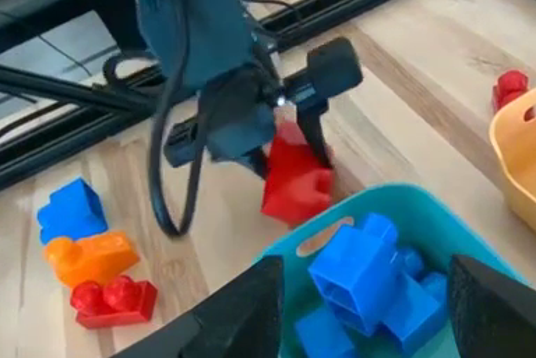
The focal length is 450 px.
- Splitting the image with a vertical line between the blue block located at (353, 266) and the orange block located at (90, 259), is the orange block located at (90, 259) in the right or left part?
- Left
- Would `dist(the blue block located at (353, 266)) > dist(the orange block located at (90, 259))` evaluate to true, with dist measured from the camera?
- No
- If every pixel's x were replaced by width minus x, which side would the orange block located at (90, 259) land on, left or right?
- Right
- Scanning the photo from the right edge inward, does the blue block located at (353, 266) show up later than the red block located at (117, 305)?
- No
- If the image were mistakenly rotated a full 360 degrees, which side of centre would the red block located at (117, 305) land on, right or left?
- Left
